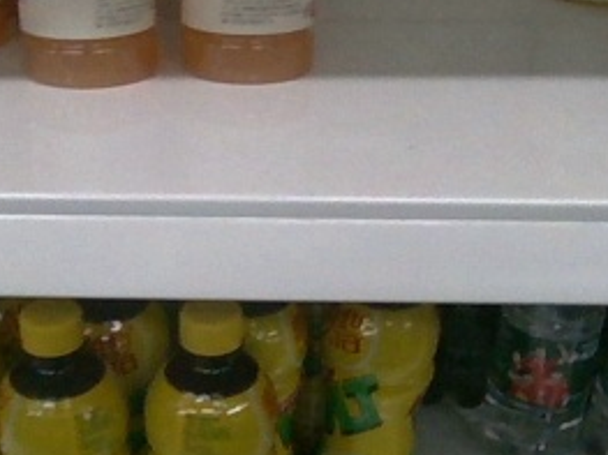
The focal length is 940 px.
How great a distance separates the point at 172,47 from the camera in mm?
476

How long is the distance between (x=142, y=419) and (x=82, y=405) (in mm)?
61

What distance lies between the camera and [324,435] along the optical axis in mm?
564

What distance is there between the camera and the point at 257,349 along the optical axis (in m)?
0.497

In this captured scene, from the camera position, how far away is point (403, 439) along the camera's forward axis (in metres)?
0.552

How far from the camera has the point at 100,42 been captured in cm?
41.3

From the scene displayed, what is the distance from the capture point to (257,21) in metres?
0.421

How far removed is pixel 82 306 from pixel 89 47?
136 mm

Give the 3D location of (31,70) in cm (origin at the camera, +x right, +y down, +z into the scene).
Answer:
(-12.8, -7.4, 43.0)

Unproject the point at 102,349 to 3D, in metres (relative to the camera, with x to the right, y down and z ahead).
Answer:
(-0.103, 0.063, 0.468)

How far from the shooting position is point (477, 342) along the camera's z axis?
0.652m

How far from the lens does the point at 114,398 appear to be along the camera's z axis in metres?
0.445

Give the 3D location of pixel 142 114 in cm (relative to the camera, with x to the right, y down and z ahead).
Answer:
(-6.9, -4.8, 39.4)

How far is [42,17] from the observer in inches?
16.10

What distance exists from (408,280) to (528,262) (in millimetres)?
41
